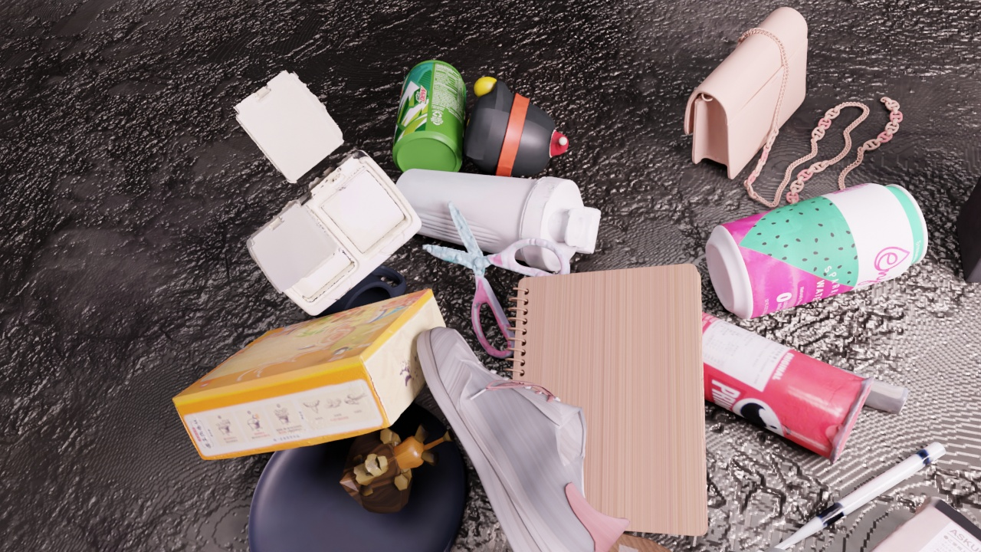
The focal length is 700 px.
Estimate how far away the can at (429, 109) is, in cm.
86.6
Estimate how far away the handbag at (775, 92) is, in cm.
71.9
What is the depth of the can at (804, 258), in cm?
62.8
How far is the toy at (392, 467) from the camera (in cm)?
58.4
